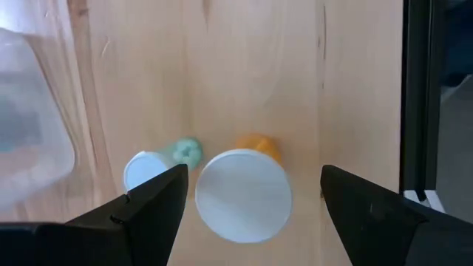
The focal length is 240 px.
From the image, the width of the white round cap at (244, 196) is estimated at 4.4 centimetres.
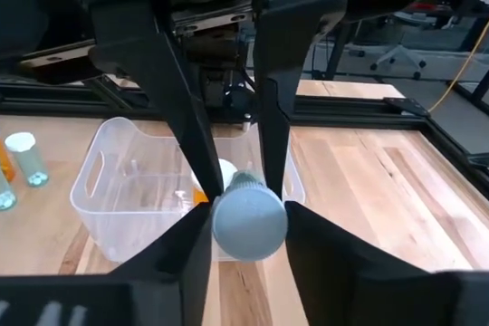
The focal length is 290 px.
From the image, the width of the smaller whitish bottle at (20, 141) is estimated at 2.4 centimetres.
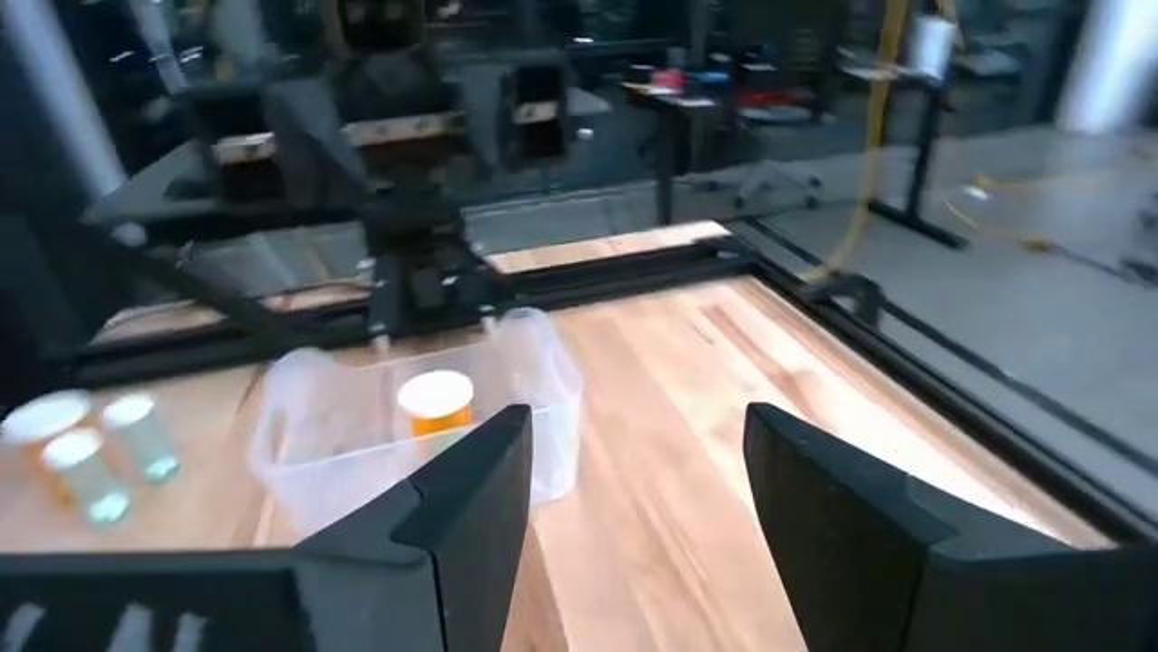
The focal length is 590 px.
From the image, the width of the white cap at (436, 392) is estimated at 4.7 centimetres.
